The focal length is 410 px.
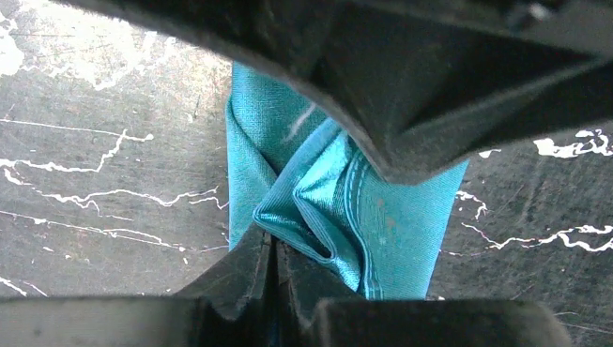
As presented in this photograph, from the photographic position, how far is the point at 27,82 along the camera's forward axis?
0.145 metres

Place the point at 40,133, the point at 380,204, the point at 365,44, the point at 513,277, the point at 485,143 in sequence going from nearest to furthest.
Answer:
1. the point at 365,44
2. the point at 485,143
3. the point at 380,204
4. the point at 40,133
5. the point at 513,277

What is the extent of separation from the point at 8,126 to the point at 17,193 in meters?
0.027

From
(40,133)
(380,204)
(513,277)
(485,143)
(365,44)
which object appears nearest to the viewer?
(365,44)

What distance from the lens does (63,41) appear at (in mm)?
142

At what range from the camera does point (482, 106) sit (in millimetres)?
75

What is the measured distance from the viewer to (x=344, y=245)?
11.4 centimetres

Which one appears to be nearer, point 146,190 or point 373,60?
point 373,60

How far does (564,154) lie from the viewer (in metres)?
0.166

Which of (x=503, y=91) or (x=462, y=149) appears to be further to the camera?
(x=462, y=149)

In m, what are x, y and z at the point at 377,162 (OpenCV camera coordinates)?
(0.018, -0.003, 0.106)

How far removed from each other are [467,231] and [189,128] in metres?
0.120

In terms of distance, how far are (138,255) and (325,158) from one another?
0.097 metres

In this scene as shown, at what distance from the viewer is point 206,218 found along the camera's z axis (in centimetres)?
16.2

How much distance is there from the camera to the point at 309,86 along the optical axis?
0.203ft

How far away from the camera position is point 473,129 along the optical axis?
9.8 cm

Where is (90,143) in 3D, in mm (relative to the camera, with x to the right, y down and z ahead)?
(-84, -12, 152)

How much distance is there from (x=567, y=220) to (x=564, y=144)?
0.032 meters

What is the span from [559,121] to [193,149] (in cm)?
11.8

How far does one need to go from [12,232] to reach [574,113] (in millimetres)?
192

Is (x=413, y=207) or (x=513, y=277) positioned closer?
(x=413, y=207)

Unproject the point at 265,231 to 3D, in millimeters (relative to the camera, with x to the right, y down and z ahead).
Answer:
(-13, 18, 124)

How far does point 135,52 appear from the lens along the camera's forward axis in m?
0.145
